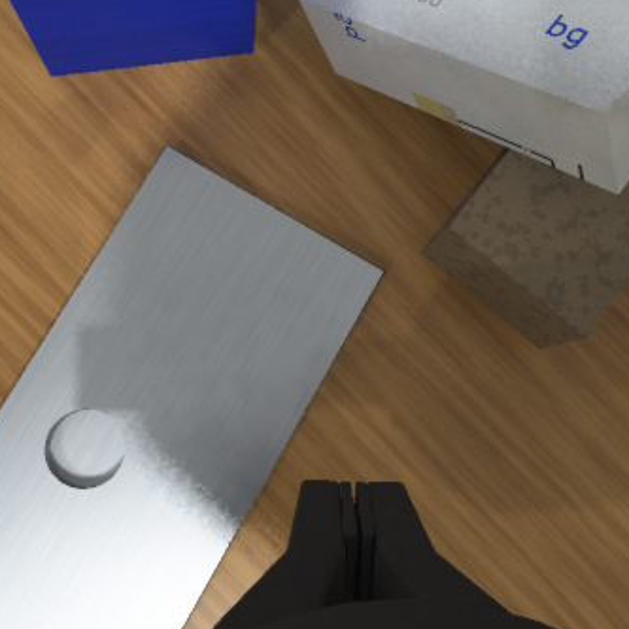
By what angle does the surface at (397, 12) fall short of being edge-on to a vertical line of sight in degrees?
about 56 degrees
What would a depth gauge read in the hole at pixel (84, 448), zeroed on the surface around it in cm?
about 0.6 cm
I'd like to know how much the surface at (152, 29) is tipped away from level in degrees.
about 90 degrees
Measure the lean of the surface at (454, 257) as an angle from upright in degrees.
about 0 degrees
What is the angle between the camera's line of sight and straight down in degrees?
about 8 degrees
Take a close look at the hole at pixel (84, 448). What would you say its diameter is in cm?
about 1.7 cm
